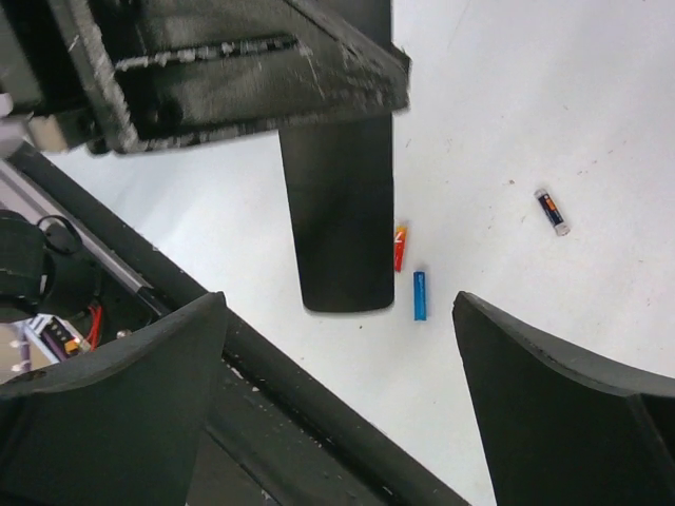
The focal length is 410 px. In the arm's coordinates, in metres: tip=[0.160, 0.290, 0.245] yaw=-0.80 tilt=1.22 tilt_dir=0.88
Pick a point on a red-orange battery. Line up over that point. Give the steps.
Red-orange battery: pixel (402, 231)
Where the gripper would land: (352, 310)
Offset right in the image: about -0.007 m (as if seen from straight overhead; perspective puts the point's pixel right of the landing spot)
Offset up in the image: about 0.109 m
Image right, in the arm's axes = (cos(yaw), sin(yaw)) = (cos(-0.80), sin(-0.80)) = (0.697, -0.717)
Image up, in the arm's axes = (-sin(yaw), cos(yaw)) = (0.717, 0.697)
Move = offset right * image right + offset up * image up = -0.007 * (0.697, -0.717) + 0.109 * (0.717, 0.697) = (0.073, 0.081) m
Target = tip + move = (0.160, 0.290) + (0.073, 0.081) = (0.233, 0.371) m
Length of the move = sqrt(0.073^2 + 0.081^2) = 0.109 m
Already lined up (within 0.02 m)? 0.109 >= 0.02, so no
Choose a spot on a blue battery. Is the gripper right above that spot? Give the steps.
Blue battery: pixel (418, 278)
Where the gripper would land: (352, 310)
Offset right in the image: about 0.005 m
Offset up in the image: about 0.064 m
Image right, in the arm's axes = (cos(yaw), sin(yaw)) = (cos(-0.80), sin(-0.80)) = (0.697, -0.717)
Image up, in the arm's axes = (-sin(yaw), cos(yaw)) = (0.717, 0.697)
Move = offset right * image right + offset up * image up = 0.005 * (0.697, -0.717) + 0.064 * (0.717, 0.697) = (0.049, 0.041) m
Target = tip + move = (0.160, 0.290) + (0.049, 0.041) = (0.209, 0.331) m
Length of the move = sqrt(0.049^2 + 0.041^2) = 0.064 m
Lined up (within 0.02 m)? 0.064 >= 0.02, so no
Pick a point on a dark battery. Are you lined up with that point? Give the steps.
Dark battery: pixel (561, 227)
Where the gripper would land: (352, 310)
Offset right in the image: about 0.128 m
Offset up in the image: about 0.100 m
Image right, in the arm's axes = (cos(yaw), sin(yaw)) = (cos(-0.80), sin(-0.80)) = (0.697, -0.717)
Image up, in the arm's axes = (-sin(yaw), cos(yaw)) = (0.717, 0.697)
Move = offset right * image right + offset up * image up = 0.128 * (0.697, -0.717) + 0.100 * (0.717, 0.697) = (0.161, -0.022) m
Target = tip + move = (0.160, 0.290) + (0.161, -0.022) = (0.321, 0.268) m
Length of the move = sqrt(0.161^2 + (-0.022)^2) = 0.162 m
Lined up (within 0.02 m)? 0.162 >= 0.02, so no
